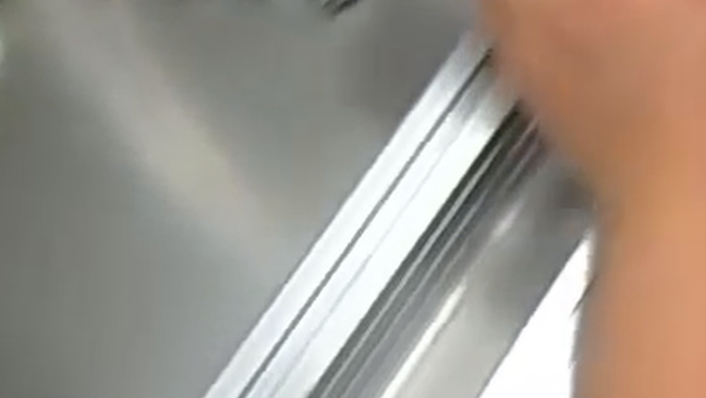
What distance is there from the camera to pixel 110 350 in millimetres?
1099

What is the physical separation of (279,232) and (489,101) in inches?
27.23

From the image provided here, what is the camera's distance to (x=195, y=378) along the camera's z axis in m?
1.117

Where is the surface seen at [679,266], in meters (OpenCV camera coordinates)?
(0.102, 0.021, 0.359)

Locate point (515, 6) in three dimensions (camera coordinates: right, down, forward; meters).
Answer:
(0.052, -0.061, 0.373)

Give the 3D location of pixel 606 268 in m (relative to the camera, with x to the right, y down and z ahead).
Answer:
(0.080, 0.022, 0.367)

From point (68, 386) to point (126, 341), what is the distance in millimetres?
65

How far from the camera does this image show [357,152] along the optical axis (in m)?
1.071

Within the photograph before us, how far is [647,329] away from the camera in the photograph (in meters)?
0.358

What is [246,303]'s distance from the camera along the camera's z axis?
1.110m

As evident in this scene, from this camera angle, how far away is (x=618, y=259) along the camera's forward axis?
36.6 cm

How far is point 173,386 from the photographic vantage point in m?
1.110

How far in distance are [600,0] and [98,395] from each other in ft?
2.764

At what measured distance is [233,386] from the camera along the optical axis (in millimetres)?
382

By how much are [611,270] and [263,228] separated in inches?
28.90

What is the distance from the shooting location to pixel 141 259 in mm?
1091
